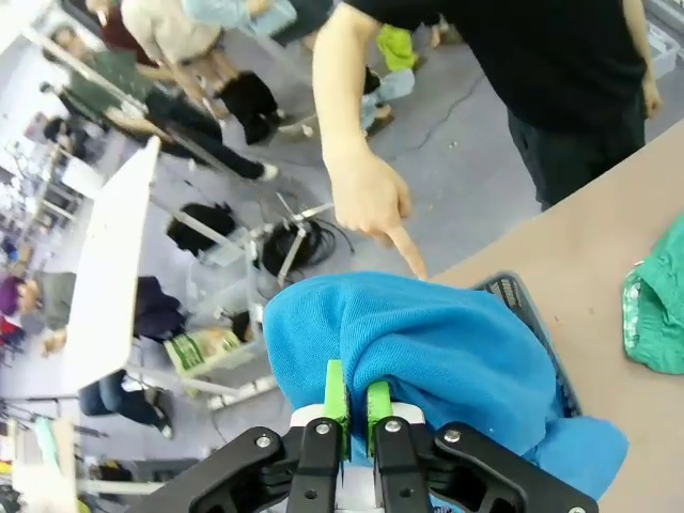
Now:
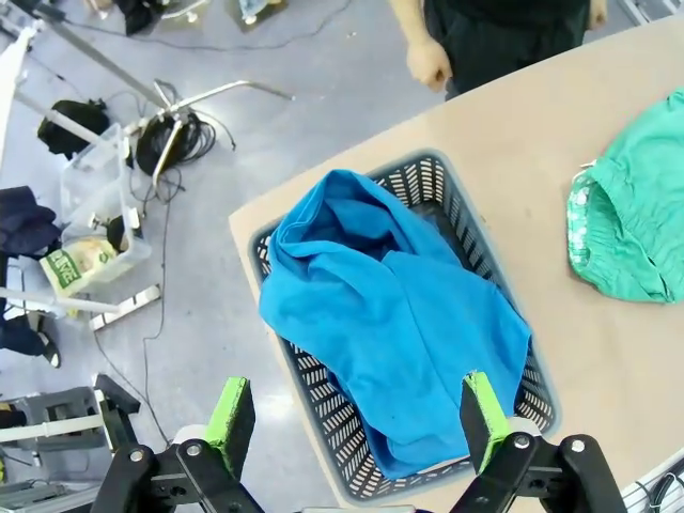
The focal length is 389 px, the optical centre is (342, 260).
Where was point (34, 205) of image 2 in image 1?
[160, 293]
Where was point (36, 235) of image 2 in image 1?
[160, 320]
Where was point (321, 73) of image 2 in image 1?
[429, 184]
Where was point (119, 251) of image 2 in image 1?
[243, 341]
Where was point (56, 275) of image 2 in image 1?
[179, 357]
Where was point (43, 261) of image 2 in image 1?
[167, 344]
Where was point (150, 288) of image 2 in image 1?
[271, 376]
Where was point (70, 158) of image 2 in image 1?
[196, 255]
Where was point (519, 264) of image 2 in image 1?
[584, 353]
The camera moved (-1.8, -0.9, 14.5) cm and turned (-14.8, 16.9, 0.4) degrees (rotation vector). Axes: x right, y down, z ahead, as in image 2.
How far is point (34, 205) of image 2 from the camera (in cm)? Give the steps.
In image 1: (160, 293)
Lens distortion: too large to triangulate
Depth by eye ≈ 168.4 cm
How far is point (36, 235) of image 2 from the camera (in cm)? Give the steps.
In image 1: (160, 320)
Lens distortion: too large to triangulate
Depth by eye ≈ 166.6 cm
